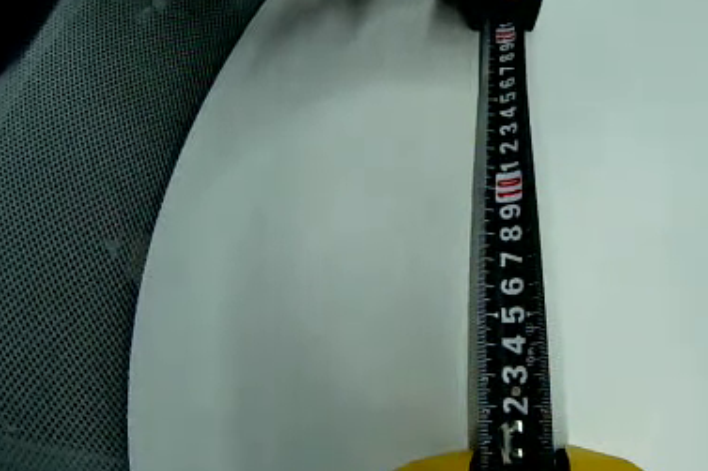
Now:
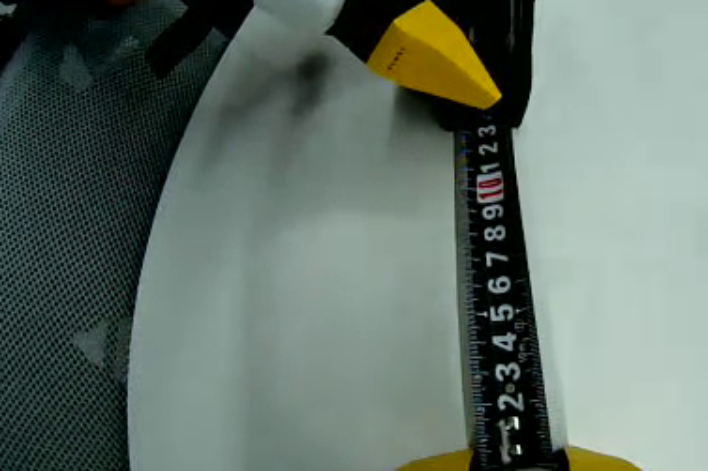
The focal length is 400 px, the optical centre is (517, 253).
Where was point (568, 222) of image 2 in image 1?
[569, 100]
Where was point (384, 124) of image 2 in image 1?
[421, 32]
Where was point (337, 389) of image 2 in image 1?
[360, 215]
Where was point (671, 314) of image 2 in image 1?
[656, 173]
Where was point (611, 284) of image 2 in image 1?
[604, 145]
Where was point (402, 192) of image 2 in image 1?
[434, 75]
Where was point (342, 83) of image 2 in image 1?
[385, 7]
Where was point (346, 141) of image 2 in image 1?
[388, 43]
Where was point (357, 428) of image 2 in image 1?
[373, 247]
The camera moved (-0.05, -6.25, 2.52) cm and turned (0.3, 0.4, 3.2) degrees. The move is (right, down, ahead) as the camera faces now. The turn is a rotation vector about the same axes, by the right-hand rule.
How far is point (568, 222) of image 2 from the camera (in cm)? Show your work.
Match in image 1: (569, 100)
Lens distortion: too large to triangulate
Depth ~ 15.9 cm
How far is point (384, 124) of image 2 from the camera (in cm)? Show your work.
Match in image 1: (421, 32)
Lens distortion: too large to triangulate
Depth ~ 17.9 cm
